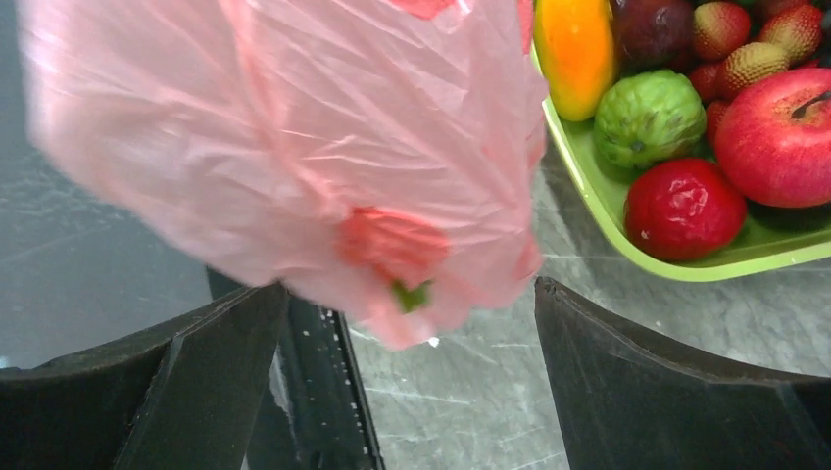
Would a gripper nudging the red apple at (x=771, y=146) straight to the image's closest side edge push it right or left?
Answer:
Right
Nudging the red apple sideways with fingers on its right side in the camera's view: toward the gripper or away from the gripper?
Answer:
Toward the gripper
